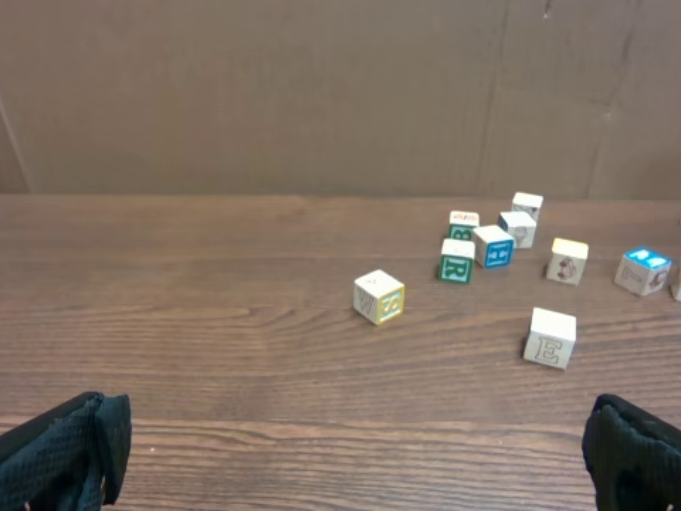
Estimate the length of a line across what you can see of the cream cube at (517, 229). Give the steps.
Actual size ≈ 3.8 cm
Edge pixels: (517, 212), (517, 247)
Apparent size = 247 − 212 = 35 px
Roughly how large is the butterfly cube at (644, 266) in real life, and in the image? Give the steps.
Actual size ≈ 4.2 cm
Edge pixels: (634, 293), (651, 251)
Apparent size = √((651 − 634)² + (293 − 251)²) = 45 px
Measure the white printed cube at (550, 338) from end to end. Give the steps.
Actual size ≈ 3.9 cm
Edge pixels: (545, 363), (557, 312)
Apparent size = √((557 − 545)² + (363 − 312)²) = 52 px
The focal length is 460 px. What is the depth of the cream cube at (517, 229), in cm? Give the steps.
Depth = focal length × actual size ÷ apparent size = 460 × 3.8 ÷ 35 = 49.9 cm
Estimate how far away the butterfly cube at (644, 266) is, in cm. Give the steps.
Depth = focal length × actual size ÷ apparent size = 460 × 4.2 ÷ 45 = 42.9 cm
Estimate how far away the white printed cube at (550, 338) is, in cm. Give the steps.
Depth = focal length × actual size ÷ apparent size = 460 × 3.9 ÷ 52 = 34.5 cm
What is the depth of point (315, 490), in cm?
25.9
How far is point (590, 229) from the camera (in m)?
0.536
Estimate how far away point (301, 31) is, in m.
0.548
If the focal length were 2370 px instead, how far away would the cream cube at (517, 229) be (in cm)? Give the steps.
Depth = focal length × actual size ÷ apparent size = 2370 × 3.8 ÷ 35 = 257.3 cm
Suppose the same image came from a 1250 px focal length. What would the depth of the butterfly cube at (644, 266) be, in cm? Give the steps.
Depth = focal length × actual size ÷ apparent size = 1250 × 4.2 ÷ 45 = 116.7 cm
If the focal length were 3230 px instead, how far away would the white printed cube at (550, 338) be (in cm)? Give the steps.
Depth = focal length × actual size ÷ apparent size = 3230 × 3.9 ÷ 52 = 242.2 cm
